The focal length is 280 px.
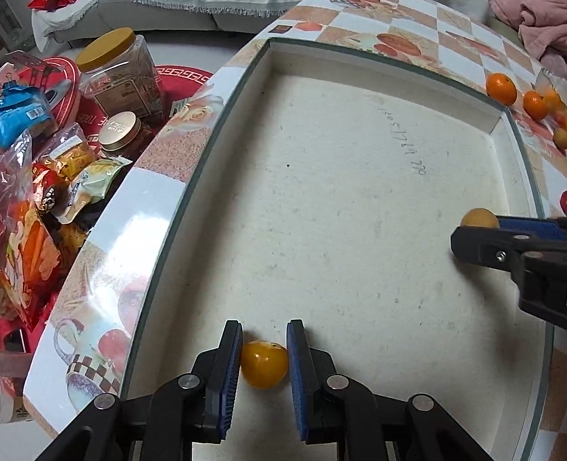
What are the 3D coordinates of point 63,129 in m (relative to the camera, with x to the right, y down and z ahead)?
(-0.391, -0.196, 0.366)

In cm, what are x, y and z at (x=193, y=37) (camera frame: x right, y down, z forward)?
(-46.2, -107.1, 120.7)

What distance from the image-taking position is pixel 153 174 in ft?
0.565

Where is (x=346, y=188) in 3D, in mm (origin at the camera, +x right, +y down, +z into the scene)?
(37, -25, 160)

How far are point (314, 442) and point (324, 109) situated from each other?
0.196m

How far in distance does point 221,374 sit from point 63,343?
128 millimetres

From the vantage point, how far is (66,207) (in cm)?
29.2

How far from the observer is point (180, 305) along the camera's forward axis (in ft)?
0.422

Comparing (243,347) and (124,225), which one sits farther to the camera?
(124,225)

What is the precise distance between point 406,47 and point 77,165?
46.5cm

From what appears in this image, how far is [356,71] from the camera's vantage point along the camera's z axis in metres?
0.193

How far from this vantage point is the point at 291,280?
138 mm

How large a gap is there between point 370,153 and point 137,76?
396mm

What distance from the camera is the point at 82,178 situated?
0.964 ft

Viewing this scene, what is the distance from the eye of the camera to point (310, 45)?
0.182 metres

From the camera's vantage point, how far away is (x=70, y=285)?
0.458 feet

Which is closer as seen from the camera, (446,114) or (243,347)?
(243,347)

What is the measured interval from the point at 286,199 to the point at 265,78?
0.371ft

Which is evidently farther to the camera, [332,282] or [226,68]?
[226,68]

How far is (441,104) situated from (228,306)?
225 mm

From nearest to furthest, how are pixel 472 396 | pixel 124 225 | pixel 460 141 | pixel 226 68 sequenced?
pixel 472 396
pixel 124 225
pixel 460 141
pixel 226 68

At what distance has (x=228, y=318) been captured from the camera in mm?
130

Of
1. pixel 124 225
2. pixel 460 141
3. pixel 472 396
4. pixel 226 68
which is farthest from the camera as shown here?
pixel 226 68
